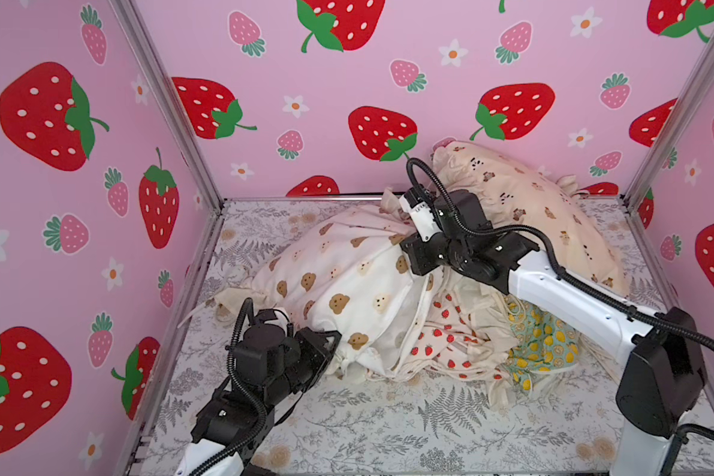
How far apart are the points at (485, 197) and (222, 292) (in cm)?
64.2
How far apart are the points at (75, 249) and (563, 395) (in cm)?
94.6
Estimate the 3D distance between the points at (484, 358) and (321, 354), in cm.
33.9
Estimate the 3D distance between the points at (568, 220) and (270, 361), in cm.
65.3
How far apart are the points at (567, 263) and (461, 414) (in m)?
0.369
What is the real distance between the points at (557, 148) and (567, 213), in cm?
26.4
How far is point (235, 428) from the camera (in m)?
0.551
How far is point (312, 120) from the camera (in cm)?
109.1
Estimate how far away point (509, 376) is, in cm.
87.2
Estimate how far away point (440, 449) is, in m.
0.827
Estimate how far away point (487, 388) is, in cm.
89.5
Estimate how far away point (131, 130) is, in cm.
80.7
